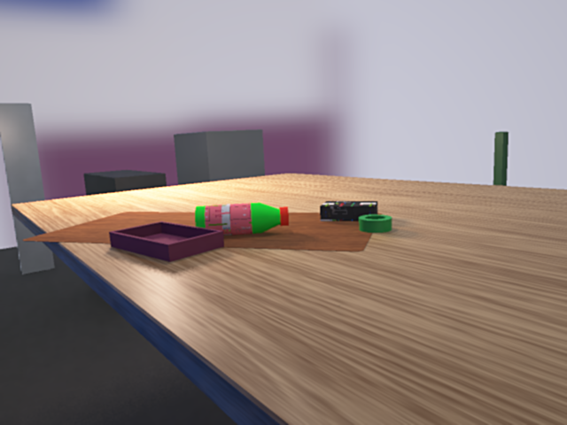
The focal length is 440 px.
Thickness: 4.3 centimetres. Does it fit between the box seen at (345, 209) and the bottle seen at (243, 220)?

yep

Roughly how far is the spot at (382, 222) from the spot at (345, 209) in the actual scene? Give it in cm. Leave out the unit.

10.8

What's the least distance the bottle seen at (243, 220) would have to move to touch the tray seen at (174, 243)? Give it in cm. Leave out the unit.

0.5

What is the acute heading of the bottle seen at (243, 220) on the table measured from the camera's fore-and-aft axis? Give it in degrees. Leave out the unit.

87

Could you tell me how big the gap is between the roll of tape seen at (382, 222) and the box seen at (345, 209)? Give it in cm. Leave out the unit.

3.6

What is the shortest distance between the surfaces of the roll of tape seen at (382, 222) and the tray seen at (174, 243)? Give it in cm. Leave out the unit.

21.1

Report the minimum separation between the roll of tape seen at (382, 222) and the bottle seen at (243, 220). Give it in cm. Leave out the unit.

10.9

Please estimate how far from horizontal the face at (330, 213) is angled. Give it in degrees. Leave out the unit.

90

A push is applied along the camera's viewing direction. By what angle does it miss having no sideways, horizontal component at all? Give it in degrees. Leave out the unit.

80

